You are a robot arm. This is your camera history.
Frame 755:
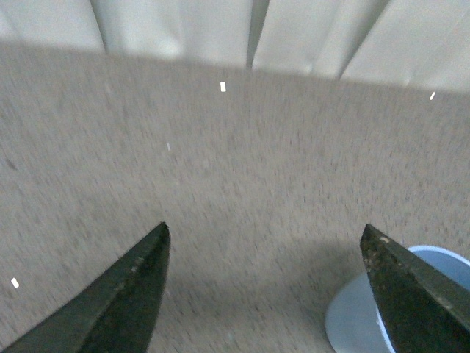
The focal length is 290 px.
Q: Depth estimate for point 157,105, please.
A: 34.8 centimetres
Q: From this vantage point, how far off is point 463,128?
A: 39.6 centimetres
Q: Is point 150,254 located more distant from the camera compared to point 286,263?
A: no
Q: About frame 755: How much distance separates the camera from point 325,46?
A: 36.7 centimetres
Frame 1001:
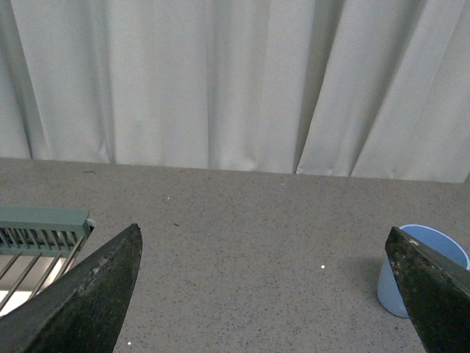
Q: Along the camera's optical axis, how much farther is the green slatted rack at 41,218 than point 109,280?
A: 39.6 centimetres
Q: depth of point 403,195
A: 62.5 centimetres
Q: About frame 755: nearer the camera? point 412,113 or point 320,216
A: point 320,216
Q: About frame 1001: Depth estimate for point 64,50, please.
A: 52.7 centimetres
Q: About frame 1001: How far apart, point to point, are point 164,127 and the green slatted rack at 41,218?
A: 27.4 centimetres
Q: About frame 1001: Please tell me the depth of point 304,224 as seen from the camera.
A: 52.6 centimetres
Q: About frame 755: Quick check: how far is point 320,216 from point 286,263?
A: 6.4 centimetres
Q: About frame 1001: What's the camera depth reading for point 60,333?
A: 6.1 centimetres
